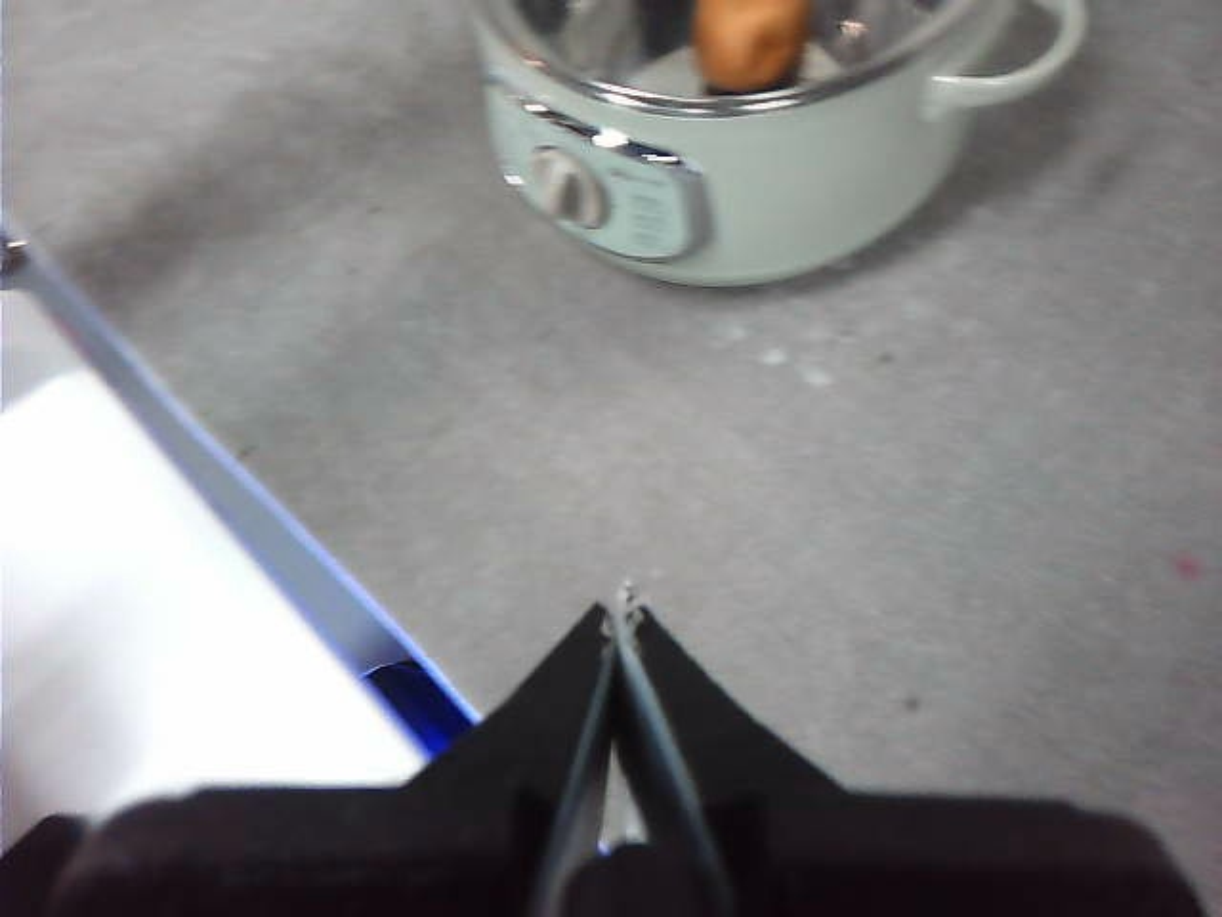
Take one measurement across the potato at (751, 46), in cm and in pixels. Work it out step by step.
Real size ≈ 5.2 cm
Edges: (692, 46), (802, 46)
Size in the image = 802 − 692 = 110 px
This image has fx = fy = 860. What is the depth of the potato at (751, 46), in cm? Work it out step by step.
Depth = focal length × real size / size in the image = 860 × 5.2 / 110 = 40.7 cm
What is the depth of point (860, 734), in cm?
36.0
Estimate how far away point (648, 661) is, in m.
0.108
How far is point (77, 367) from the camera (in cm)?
47.8
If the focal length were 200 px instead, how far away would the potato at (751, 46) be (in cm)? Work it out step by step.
Depth = focal length × real size / size in the image = 200 × 5.2 / 110 = 9.5 cm
